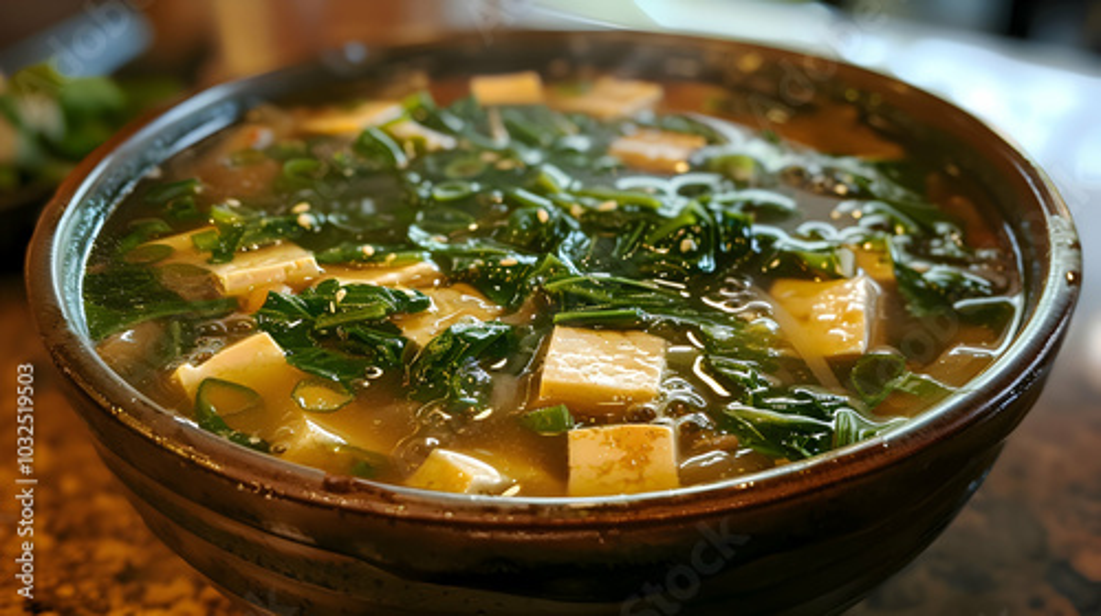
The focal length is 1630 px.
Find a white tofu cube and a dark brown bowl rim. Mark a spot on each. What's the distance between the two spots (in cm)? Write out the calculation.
White tofu cube: pixel (602, 370), depth: about 28.8 cm
Dark brown bowl rim: pixel (556, 507), depth: about 23.7 cm
Gap across the image: about 2.0 cm
Depth gap = 28.8 - 23.7 = 5.1 cm
Distance = sqrt(gap across the image^2 + depth gap^2) = sqrt(2.0^2 + 5.1^2) = 5.5 cm
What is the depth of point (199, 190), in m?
0.356
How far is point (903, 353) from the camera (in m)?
0.301
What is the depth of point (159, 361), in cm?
29.4
